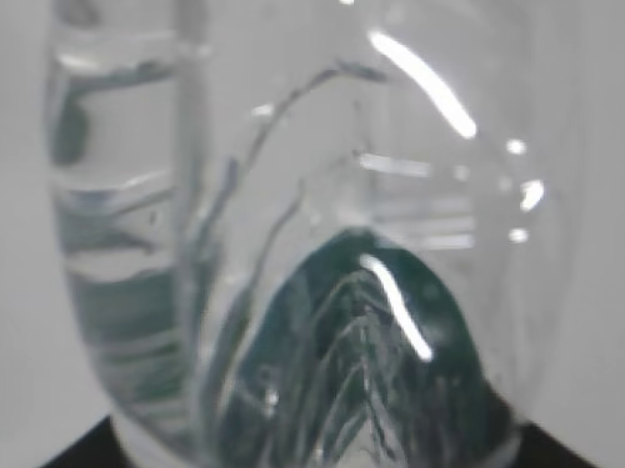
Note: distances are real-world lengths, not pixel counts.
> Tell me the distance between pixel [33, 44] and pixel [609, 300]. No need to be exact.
29 cm
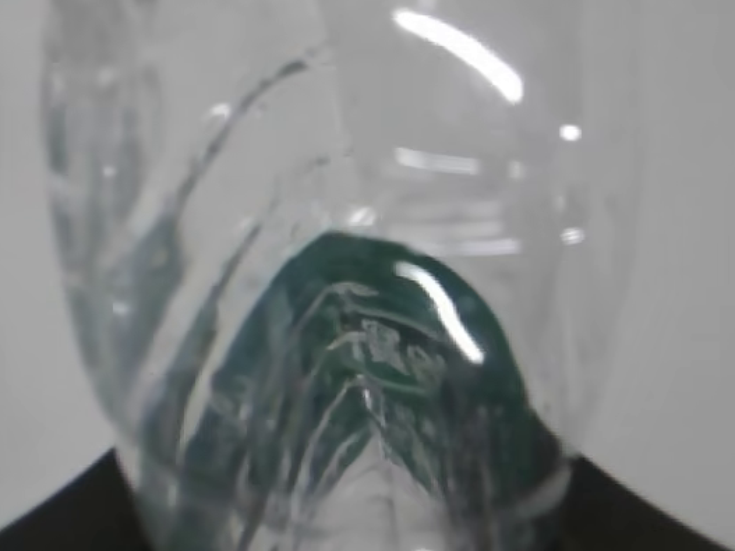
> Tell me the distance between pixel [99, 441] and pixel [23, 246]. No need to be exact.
12 cm
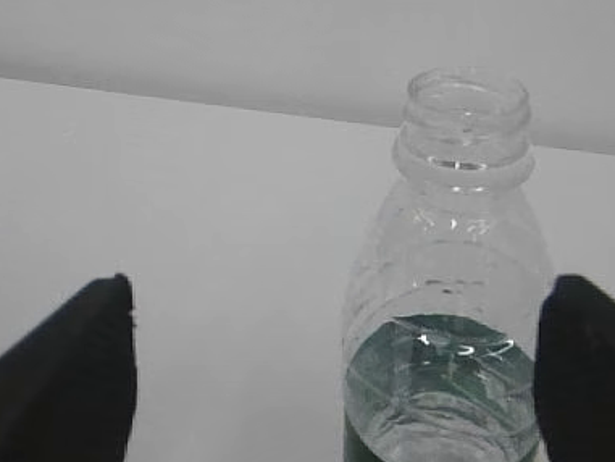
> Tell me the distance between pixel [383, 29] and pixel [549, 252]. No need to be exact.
19 cm
